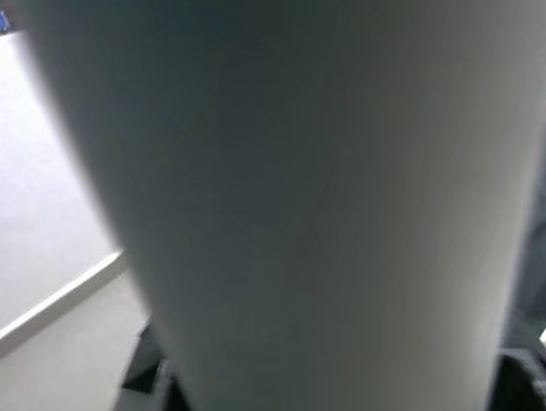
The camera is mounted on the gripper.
The point at 74,64 or the point at 516,399, farther from camera? Use a full sentence.
Depth comparison of the point at 74,64 and the point at 516,399: the farther is the point at 516,399.
I'd like to know how much farther the point at 529,347 is than the point at 426,57 from where the camera is. (Unit: inches) A rough figure will do. Use a full sentence.
Along the viewing axis, the point at 529,347 lies beyond the point at 426,57 by 1 inch.
Give me the depth of the point at 322,328. (Unit: inches) A rough figure will do. Use a full sentence.
The point at 322,328 sits 2 inches from the camera.
Need depth of the point at 406,252 from the camera. (Unit: inches) A rough figure will do. Use a full sentence.
In this image, the depth of the point at 406,252 is roughly 2 inches.
